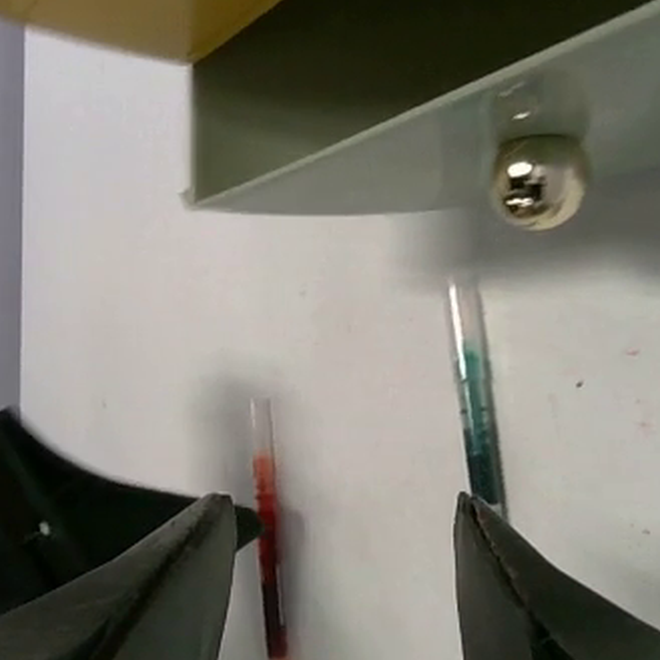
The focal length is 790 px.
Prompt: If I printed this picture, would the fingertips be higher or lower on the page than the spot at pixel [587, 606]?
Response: Higher.

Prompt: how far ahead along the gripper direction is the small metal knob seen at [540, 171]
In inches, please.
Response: Around 2.9 in.

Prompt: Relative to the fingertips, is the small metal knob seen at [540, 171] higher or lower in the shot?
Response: Higher.

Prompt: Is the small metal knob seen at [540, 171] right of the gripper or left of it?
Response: Right.

